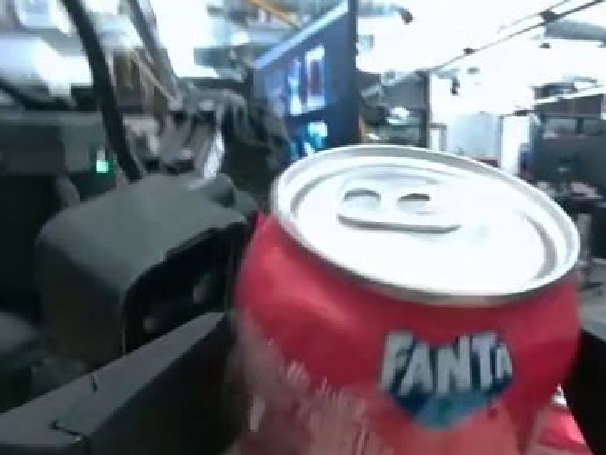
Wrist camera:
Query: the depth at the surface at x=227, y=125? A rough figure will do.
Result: 400 mm
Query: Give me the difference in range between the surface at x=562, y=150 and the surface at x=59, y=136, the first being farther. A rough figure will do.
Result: 3686 mm
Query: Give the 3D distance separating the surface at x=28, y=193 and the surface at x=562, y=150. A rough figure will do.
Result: 4329 mm
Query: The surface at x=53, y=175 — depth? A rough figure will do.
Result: 185 mm
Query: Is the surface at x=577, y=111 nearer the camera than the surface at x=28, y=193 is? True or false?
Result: False
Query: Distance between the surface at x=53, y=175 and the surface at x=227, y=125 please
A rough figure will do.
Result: 225 mm
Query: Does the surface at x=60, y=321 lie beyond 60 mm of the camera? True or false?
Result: True
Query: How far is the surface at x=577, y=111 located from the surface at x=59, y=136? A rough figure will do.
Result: 4721 mm
